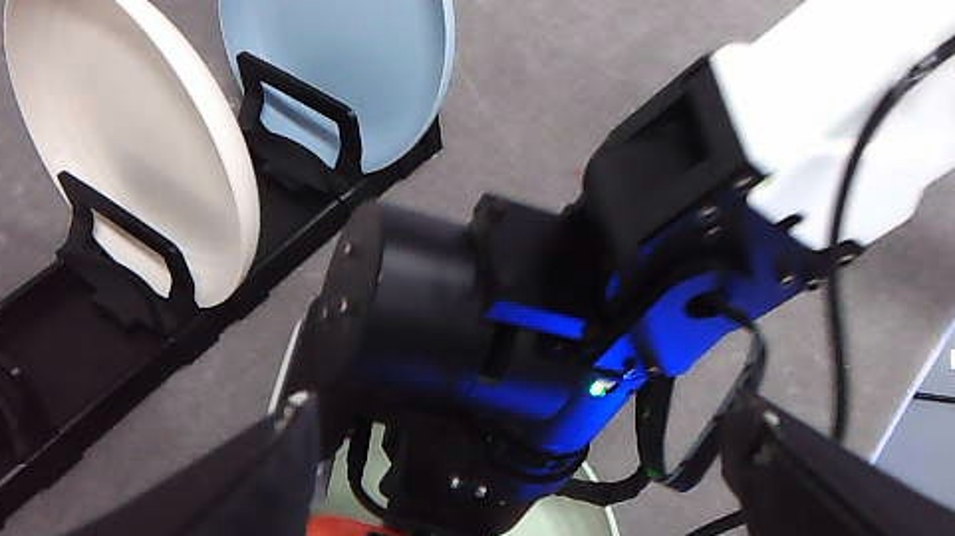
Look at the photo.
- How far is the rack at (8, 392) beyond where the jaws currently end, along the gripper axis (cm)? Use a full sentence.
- The approach depth from the fingertips to the rack at (8, 392) is about 30.9 centimeters.
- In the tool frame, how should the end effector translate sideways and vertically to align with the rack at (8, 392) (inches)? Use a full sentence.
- To center the rack at (8, 392) on the tool axis, the gripper moves 10.8 inches left and 6.8 inches down.
